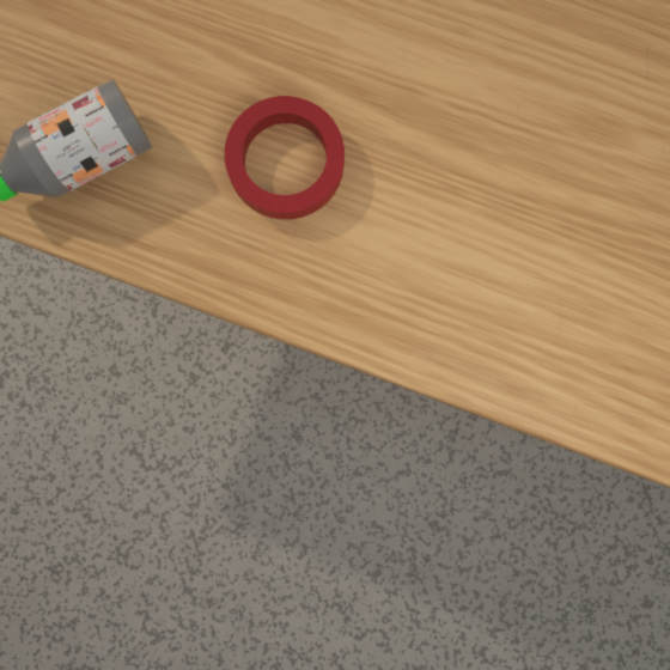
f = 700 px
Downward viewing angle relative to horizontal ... 84°
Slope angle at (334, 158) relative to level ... 0°
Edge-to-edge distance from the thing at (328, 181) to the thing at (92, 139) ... 64 millimeters
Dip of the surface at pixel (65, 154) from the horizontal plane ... 34°
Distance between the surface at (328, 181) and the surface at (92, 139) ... 203 millimeters
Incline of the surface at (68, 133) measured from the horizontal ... 10°
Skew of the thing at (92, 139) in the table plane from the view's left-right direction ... 29°
